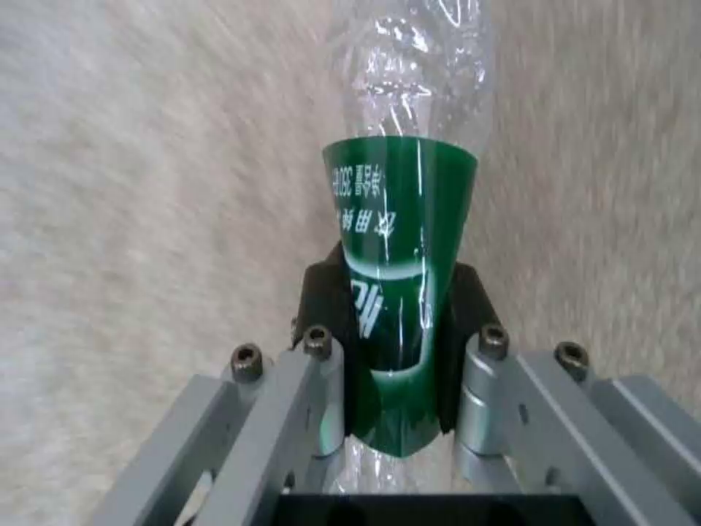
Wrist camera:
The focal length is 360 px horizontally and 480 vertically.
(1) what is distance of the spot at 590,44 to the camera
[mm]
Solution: about 170 mm
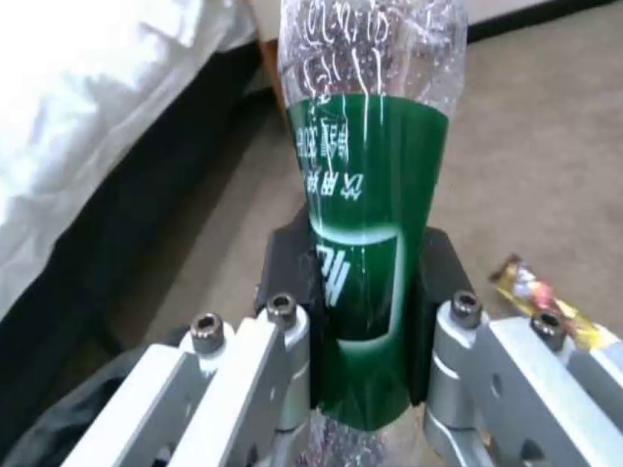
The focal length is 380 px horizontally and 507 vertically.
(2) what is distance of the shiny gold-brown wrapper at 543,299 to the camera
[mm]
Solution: about 582 mm
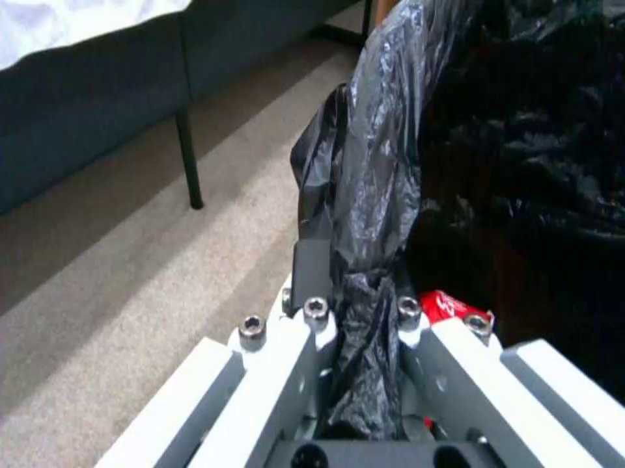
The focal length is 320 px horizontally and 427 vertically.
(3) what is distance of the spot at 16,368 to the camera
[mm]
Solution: about 450 mm
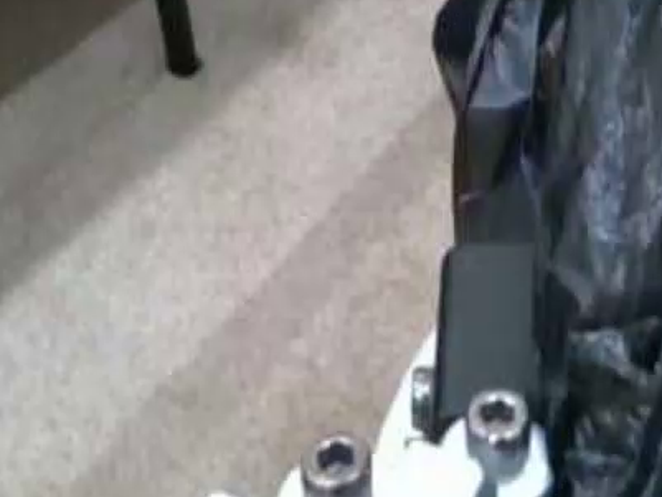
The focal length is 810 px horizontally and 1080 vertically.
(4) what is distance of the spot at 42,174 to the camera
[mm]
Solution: about 646 mm
